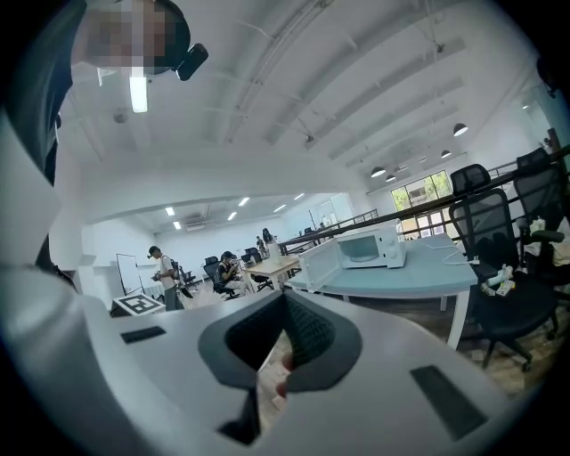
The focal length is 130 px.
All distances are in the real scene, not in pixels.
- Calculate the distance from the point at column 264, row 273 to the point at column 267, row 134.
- about 334cm
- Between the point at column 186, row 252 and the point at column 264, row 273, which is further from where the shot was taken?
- the point at column 186, row 252
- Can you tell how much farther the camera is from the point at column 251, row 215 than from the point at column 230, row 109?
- about 417cm
